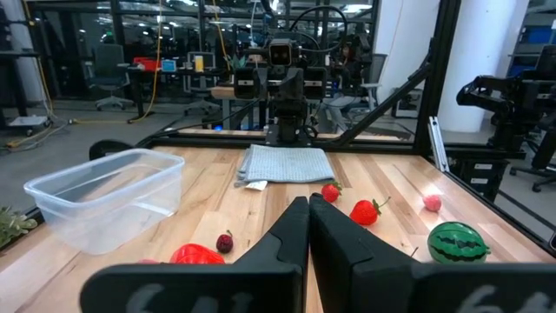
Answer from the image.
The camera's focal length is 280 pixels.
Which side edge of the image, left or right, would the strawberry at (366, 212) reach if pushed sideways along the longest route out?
left
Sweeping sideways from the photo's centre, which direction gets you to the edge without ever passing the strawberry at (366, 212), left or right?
left
